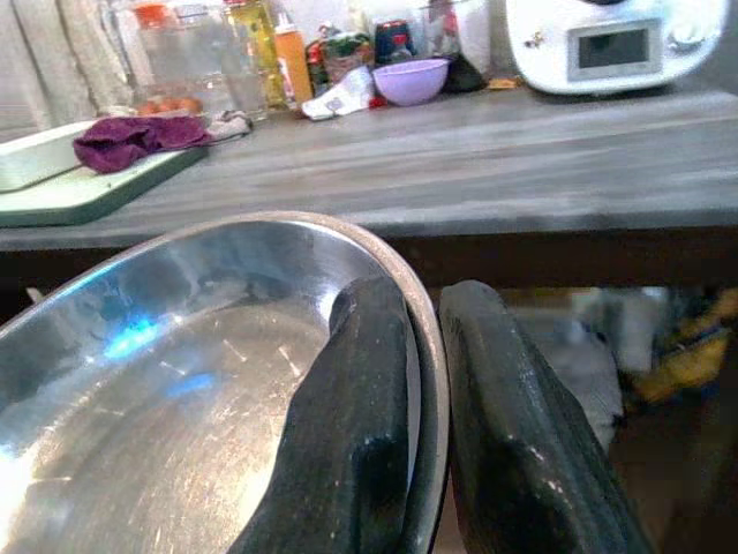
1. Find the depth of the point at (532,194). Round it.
roughly 17 in
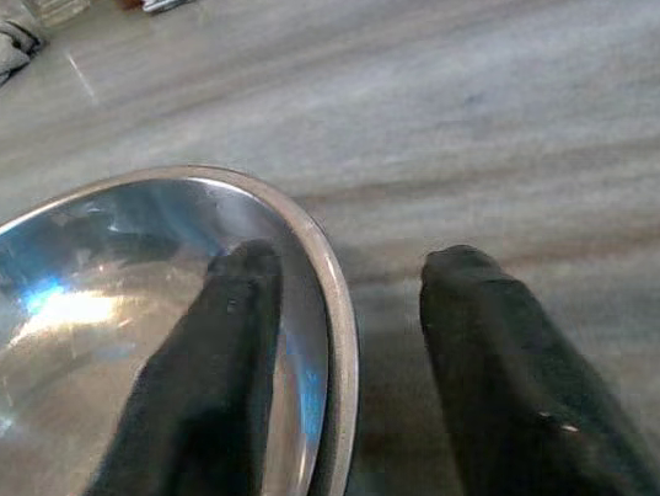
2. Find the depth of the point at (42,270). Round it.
roughly 7 in
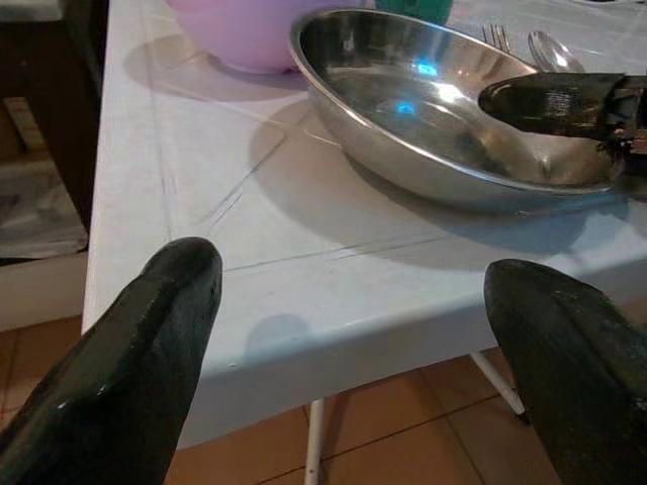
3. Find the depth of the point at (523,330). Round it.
roughly 3 in
